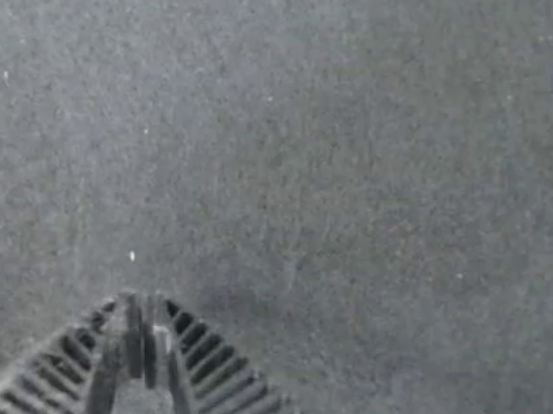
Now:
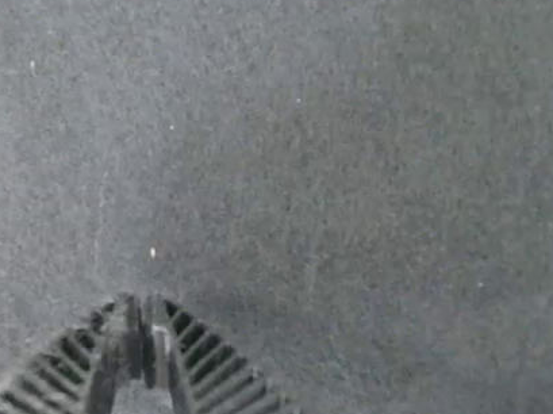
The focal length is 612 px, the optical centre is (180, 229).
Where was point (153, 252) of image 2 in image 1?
[132, 256]
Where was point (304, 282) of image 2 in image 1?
[284, 280]
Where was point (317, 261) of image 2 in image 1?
[296, 259]
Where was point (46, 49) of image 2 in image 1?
[19, 59]
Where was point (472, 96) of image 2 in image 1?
[443, 88]
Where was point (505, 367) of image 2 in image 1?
[488, 358]
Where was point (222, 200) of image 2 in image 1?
[198, 202]
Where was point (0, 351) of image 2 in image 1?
out of view
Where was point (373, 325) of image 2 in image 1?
[354, 320]
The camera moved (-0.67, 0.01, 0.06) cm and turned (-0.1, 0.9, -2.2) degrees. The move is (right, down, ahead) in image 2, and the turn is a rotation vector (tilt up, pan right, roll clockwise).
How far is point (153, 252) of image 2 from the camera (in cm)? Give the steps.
Same point in image 1: (132, 256)
Lens distortion: small
Without the rotation = (132, 256) rotated by (0.1, -0.9, 2.2) degrees = (121, 253)
Parallax in x = 121 − 153 = -32 px
Pixels from centre = 121 − 180 = -59 px
Depth = (focal length × move right − pixels from centre × move ahead) ÷ parallax = (612 × (-0.67) − (-59) × 0.06) ÷ (-32) = (-410.04 − (-3.54)) ÷ (-32) = -406.5 ÷ (-32) = 12.7 cm
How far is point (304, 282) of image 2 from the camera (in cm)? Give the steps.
Same point in image 1: (284, 280)
Lens distortion: small
Without the rotation = (284, 280) rotated by (0.1, -0.9, 2.2) degrees = (272, 283)
Parallax in x = 272 − 304 = -32 px
Pixels from centre = 272 − 180 = 92 px
Depth = (focal length × move right − pixels from centre × move ahead) ÷ parallax = (612 × (-0.67) − 92 × 0.06) ÷ (-32) = (-410.04 − 5.52) ÷ (-32) = -415.56 ÷ (-32) = 13.0 cm
